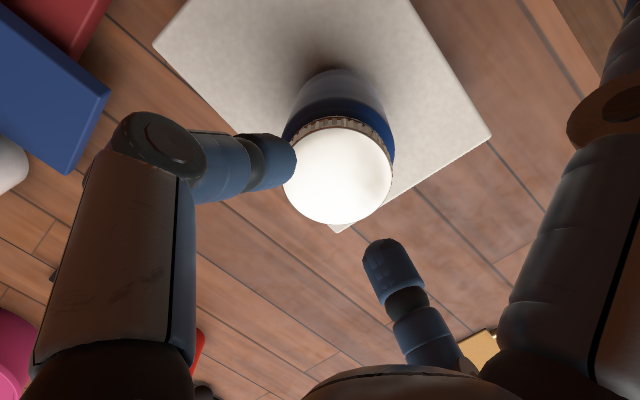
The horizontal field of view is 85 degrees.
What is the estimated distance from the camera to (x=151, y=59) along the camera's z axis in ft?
1.14

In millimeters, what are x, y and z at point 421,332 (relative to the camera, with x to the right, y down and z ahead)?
(39, 51, 136)

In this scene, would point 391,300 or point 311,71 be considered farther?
point 311,71

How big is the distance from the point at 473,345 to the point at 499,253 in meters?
0.18

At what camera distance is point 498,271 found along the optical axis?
0.47 m

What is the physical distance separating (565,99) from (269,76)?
0.29 metres

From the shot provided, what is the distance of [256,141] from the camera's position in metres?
0.12

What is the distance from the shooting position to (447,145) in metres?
0.28

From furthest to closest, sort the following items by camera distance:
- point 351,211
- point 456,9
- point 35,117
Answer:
point 35,117 → point 456,9 → point 351,211

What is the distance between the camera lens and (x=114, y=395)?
0.04m

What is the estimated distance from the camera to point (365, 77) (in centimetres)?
25.9

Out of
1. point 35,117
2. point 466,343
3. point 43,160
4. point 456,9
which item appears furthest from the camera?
point 466,343

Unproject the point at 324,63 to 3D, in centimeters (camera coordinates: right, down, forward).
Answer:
(0.3, -9.9, 25.6)

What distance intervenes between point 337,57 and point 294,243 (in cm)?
26.5

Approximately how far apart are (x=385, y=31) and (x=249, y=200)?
10.05 inches

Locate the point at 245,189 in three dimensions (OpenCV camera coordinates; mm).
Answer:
(-25, -4, 118)

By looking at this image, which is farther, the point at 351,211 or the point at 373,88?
the point at 373,88

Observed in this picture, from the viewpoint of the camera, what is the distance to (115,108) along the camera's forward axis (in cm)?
37.6

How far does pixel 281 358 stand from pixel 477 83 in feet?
1.65

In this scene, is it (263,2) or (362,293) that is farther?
(362,293)

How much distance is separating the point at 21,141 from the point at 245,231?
25.9cm

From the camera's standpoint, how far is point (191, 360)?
59 millimetres

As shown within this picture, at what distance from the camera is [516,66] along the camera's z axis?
1.094 feet
